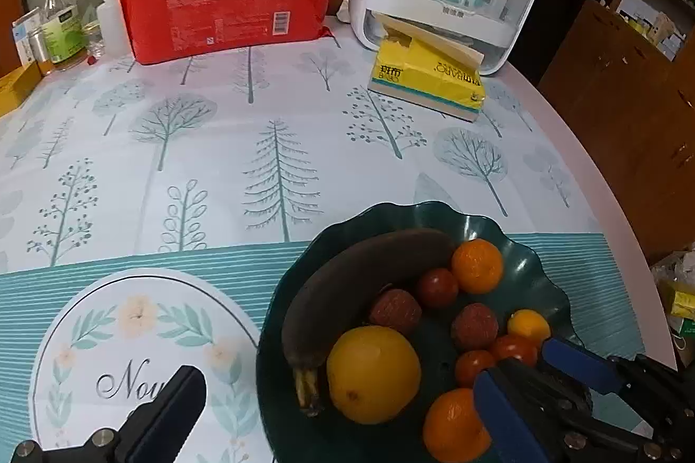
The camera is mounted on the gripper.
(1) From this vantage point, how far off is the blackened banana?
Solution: Around 18.0cm
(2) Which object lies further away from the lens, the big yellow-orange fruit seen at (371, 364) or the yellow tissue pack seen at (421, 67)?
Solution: The yellow tissue pack
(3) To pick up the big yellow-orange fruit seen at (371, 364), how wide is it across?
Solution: Around 4.8cm
